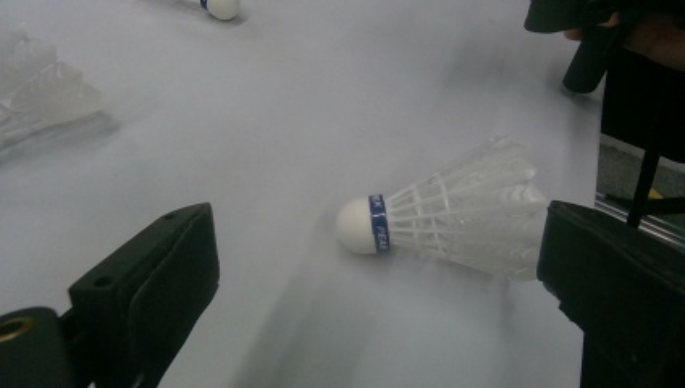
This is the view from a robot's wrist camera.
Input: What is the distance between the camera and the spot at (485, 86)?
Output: about 10.5 in
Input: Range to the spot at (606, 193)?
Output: about 48.2 in
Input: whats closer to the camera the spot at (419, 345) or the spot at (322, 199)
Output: the spot at (419, 345)
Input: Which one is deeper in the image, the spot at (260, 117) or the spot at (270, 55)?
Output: the spot at (270, 55)
